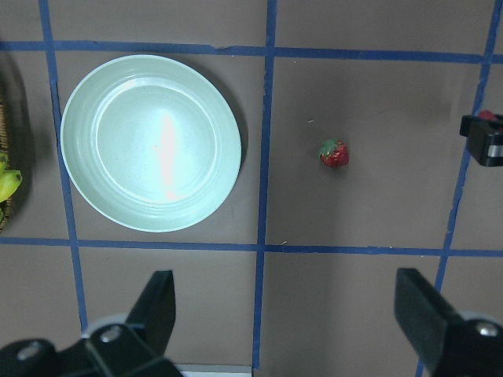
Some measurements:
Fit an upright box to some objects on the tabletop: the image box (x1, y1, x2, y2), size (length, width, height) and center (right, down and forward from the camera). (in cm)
red strawberry: [319, 139, 349, 167]; [3.2, 2.6, 2.6]; [9.3, -4.1, 42.0] cm
white plate: [61, 55, 240, 232]; [19.3, 19.1, 2.3]; [-11.2, -4.7, 42.2] cm

